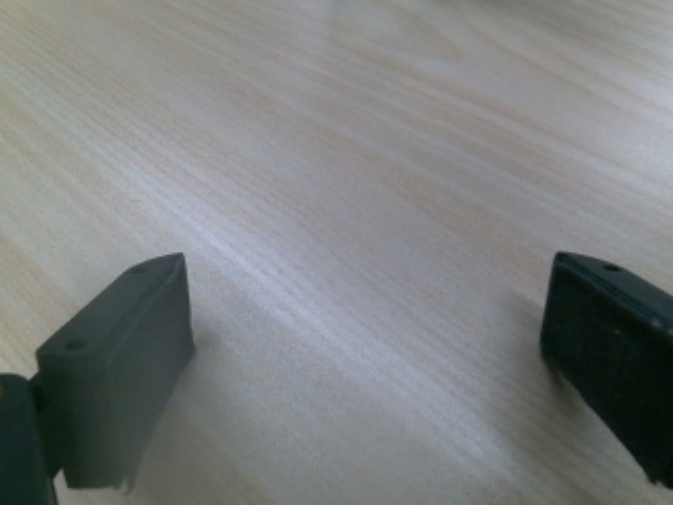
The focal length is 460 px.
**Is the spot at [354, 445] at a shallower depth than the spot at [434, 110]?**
yes

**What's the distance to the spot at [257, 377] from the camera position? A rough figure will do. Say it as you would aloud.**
one hundred one millimetres

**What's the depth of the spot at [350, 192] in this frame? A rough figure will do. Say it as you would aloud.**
one hundred twenty-four millimetres

